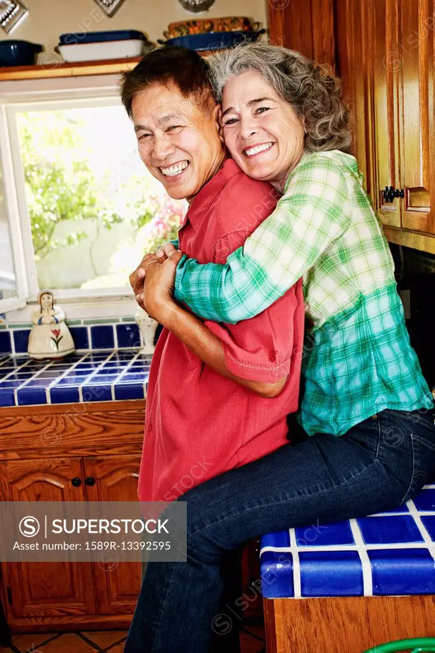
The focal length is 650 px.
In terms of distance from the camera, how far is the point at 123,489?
2.36 m

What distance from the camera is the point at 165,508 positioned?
49.2 inches

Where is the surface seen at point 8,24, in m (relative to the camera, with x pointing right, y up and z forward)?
(-0.88, 1.27, 2.72)

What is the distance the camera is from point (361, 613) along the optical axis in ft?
3.71

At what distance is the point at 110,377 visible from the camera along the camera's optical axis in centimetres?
237

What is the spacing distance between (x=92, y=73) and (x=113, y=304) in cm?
96

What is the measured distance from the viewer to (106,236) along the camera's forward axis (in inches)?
116

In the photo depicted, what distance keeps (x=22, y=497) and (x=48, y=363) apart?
1.85 ft

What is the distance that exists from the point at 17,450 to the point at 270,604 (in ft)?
4.72

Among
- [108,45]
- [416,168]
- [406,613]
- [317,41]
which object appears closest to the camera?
[406,613]

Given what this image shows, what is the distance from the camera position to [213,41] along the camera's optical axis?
2.43 metres

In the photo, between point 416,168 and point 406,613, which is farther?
point 416,168

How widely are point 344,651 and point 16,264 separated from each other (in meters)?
2.25

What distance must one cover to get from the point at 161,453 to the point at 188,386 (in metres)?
0.16

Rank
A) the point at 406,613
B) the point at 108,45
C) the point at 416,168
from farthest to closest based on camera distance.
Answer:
the point at 108,45, the point at 416,168, the point at 406,613

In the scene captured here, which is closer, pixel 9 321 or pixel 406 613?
pixel 406 613

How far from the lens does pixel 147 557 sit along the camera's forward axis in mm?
1228

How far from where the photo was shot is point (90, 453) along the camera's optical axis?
2.33 meters

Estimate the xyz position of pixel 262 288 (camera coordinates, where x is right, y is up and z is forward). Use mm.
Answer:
(79, 67, 1142)

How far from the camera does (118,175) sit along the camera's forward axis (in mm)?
2873

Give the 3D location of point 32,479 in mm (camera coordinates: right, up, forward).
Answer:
(-671, -555, 2357)

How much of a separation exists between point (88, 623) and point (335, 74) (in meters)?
2.14
